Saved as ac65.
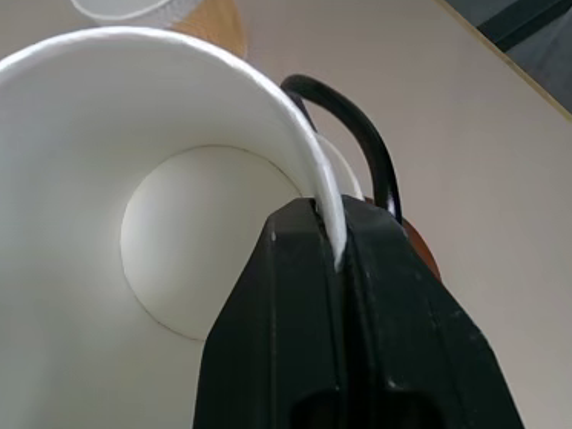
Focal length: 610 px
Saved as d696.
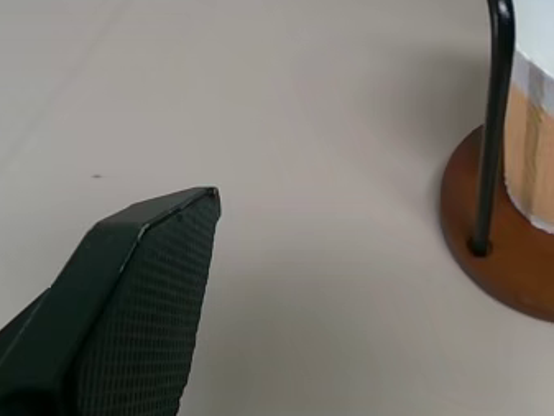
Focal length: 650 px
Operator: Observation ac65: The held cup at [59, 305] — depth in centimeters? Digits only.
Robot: 13.3
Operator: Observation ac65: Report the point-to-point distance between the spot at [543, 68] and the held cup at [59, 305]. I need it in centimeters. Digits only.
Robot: 42.7
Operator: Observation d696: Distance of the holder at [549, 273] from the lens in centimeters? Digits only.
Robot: 23.4
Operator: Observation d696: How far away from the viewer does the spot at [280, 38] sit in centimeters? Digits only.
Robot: 35.0
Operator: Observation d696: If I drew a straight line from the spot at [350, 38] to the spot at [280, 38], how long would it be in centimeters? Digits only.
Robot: 3.9
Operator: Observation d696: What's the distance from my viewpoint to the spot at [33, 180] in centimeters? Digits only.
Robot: 32.0
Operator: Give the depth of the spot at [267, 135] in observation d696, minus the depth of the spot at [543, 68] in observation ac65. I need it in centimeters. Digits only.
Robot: -14.7
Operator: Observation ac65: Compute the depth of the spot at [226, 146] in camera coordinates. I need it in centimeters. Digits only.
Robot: 14.6
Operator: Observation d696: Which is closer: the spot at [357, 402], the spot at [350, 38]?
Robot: spot at [357, 402]
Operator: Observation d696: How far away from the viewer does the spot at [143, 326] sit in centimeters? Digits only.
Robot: 7.8
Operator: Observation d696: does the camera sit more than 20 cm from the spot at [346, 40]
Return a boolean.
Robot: True
